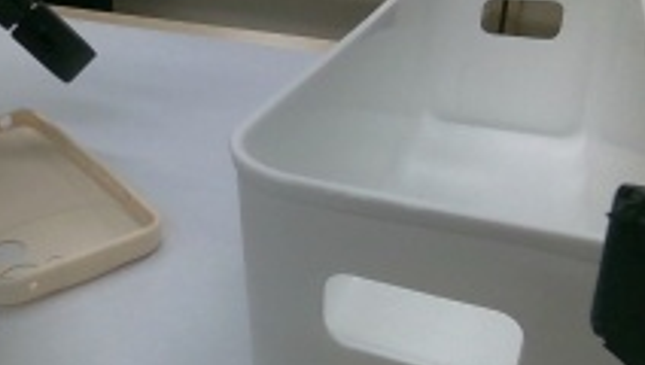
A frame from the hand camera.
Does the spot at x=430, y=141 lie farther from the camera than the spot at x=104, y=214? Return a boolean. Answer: True
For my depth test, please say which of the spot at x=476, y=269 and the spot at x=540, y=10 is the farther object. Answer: The spot at x=540, y=10.
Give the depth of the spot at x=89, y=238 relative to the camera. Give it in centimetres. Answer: 28.1 cm.
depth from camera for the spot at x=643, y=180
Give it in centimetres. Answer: 20.6 cm.
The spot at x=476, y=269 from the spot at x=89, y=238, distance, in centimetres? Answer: 19.7 cm.
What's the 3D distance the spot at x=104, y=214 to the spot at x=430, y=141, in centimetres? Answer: 18.3 cm.
